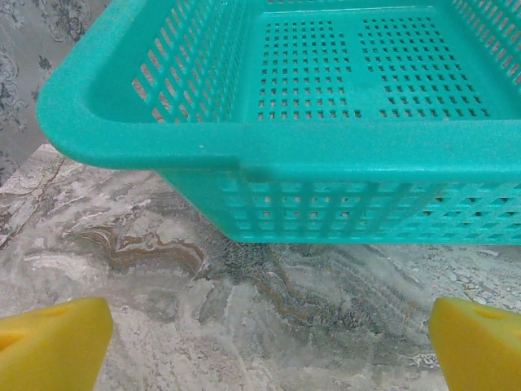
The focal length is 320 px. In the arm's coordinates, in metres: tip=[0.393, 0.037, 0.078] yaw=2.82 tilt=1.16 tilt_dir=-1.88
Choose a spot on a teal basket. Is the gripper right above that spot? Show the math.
Teal basket: at (369, 150)
Going straight down, the gripper lands at: (275, 366)
Error right in the image ≈ 0.024 m
Error up in the image ≈ 0.019 m
Image right, in the arm's axes = (cos(yaw), sin(yaw)) = (cos(2.82), sin(2.82)) = (-0.949, 0.316)
Image up, in the arm's axes = (-sin(yaw), cos(yaw)) = (-0.316, -0.949)
Move = error right × image right + error up × image up = 0.024 × (-0.949, 0.316) + 0.019 × (-0.316, -0.949) = (-0.029, -0.010) m
New position = tip + move = (0.393, 0.037) + (-0.029, -0.010) = (0.364, 0.027) m
Length of the move = √((-0.029)² + (-0.010)²) = 0.031 m
Lined up (within 0.02 m)? 0.031 ≥ 0.02, so no
